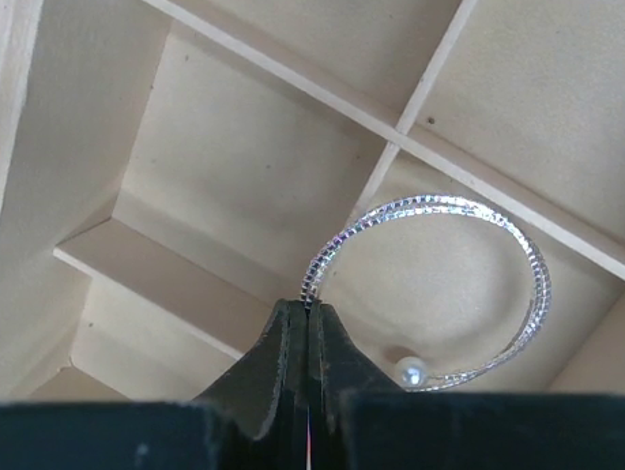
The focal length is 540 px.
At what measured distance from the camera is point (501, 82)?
14.9cm

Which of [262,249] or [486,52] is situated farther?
[262,249]

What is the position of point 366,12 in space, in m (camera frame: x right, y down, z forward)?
(0.015, -0.063, 0.152)

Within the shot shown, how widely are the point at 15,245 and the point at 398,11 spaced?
0.411 ft

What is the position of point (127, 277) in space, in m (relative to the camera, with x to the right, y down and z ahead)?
(-0.059, 0.013, 0.170)

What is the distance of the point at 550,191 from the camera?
0.154 m

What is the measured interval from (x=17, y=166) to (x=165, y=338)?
9.3cm

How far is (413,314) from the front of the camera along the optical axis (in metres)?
0.177

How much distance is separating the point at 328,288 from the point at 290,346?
0.078m

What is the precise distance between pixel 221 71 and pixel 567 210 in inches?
4.41

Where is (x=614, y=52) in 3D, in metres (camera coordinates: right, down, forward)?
(0.080, -0.048, 0.140)

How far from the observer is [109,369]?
0.218 m

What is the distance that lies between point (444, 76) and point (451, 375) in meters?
0.096

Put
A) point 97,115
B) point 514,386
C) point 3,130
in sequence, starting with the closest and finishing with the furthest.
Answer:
point 3,130 → point 97,115 → point 514,386

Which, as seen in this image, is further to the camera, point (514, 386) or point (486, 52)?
point (514, 386)

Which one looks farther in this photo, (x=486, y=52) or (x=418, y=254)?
(x=418, y=254)

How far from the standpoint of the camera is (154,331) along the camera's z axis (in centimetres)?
20.6

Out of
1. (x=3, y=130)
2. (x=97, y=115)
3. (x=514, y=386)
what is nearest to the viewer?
(x=3, y=130)

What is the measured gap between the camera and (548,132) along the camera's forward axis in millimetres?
149

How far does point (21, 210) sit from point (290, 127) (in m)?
0.080

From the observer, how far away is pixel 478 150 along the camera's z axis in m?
0.155

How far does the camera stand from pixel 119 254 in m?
0.178

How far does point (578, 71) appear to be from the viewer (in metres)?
0.143
